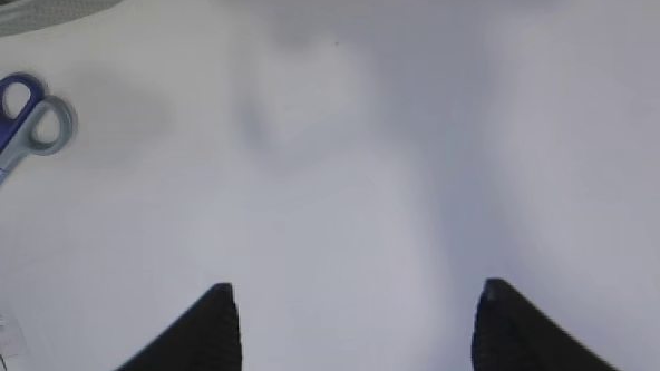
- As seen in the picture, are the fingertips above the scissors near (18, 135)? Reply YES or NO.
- NO.
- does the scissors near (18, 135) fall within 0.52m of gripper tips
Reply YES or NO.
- YES.
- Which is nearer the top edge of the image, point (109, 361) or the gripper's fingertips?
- The gripper's fingertips.
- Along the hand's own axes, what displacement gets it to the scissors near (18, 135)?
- Left 0.195m, down 0.037m, forward 0.216m.
